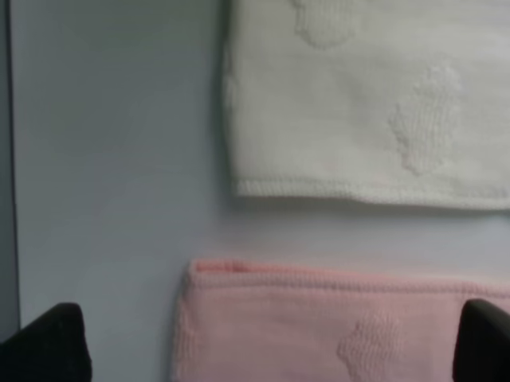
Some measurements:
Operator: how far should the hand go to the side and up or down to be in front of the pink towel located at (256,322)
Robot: Left 0.0 inches, then down 2.0 inches.
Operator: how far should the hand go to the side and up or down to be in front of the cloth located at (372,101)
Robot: Right 1.7 inches, then up 1.4 inches.
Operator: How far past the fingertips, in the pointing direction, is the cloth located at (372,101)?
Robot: About 3.2 inches.
